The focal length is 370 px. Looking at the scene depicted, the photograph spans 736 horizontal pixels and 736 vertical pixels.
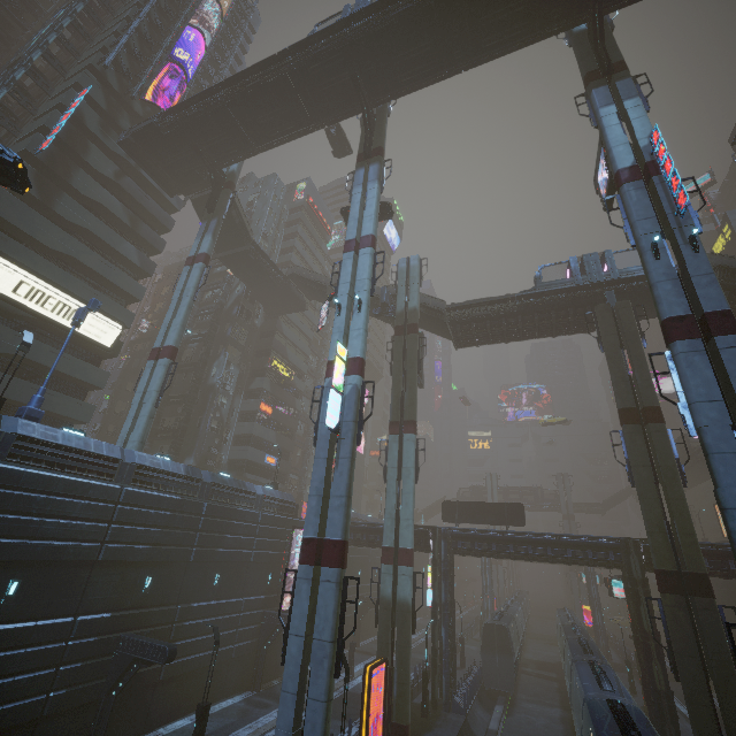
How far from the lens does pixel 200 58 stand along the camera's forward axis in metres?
43.1

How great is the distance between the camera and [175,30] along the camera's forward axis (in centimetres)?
3884

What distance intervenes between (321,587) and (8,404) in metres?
26.6

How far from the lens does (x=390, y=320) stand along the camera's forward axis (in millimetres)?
38000

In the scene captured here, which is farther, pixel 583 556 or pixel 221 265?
pixel 221 265

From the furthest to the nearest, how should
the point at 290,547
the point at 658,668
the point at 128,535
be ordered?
the point at 290,547 > the point at 658,668 > the point at 128,535

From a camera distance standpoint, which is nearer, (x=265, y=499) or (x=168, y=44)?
(x=265, y=499)

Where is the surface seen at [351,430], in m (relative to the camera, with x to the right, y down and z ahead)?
(-0.82, 3.08, 18.09)

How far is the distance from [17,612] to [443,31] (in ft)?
129

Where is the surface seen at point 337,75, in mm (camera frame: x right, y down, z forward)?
(-2261, -21710, 27297)

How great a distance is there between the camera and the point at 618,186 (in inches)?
730

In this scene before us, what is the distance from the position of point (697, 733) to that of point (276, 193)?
216ft

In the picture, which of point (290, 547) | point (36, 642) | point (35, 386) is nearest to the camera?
point (36, 642)

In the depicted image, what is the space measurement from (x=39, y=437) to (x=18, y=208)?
20131 millimetres

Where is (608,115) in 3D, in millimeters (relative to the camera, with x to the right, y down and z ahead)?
(13452, -14094, 20547)

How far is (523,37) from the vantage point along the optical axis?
80.6 feet

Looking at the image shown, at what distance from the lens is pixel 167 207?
39.7 metres

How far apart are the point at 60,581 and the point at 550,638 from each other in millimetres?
72438

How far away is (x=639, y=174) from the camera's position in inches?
711

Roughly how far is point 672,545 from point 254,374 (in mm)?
43684

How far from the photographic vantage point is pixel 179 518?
23094 millimetres

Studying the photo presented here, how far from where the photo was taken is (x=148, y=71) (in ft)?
116

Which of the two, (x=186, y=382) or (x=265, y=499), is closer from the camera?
(x=265, y=499)
